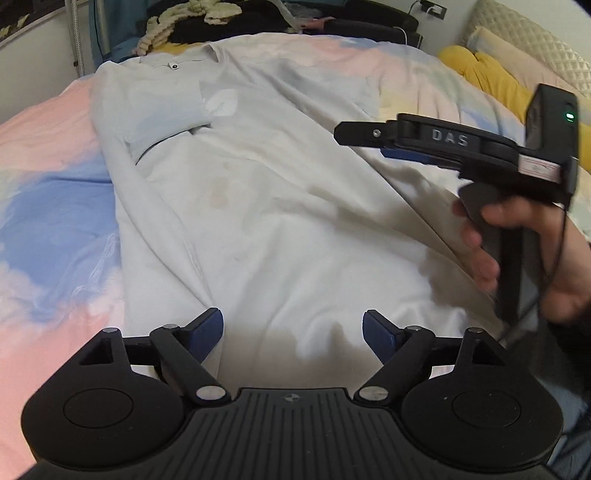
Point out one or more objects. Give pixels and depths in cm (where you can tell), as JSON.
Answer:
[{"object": "pale blue-white T-shirt", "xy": [259, 207], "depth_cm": 25.6}, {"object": "pastel bedspread", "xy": [48, 207]}]

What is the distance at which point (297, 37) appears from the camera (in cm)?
60.5

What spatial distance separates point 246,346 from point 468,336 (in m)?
0.153

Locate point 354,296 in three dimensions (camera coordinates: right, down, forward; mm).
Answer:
(52, 41, 223)

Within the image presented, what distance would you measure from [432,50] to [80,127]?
69.22 inches

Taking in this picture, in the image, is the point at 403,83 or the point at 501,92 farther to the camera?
the point at 501,92

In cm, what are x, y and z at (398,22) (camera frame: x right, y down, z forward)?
(62.2, -132.3, 112.9)

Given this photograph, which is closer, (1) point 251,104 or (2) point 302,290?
(2) point 302,290

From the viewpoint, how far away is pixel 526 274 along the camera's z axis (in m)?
0.146

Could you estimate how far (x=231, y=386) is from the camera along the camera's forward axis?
0.569ft

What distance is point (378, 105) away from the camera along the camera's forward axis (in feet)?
1.434

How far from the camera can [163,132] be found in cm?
29.5

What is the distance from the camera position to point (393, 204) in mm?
282

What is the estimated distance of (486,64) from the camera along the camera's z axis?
723 millimetres

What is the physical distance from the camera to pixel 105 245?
0.225 metres

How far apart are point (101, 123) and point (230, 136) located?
0.656 ft

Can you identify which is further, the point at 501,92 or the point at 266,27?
the point at 266,27

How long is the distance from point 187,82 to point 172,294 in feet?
1.319
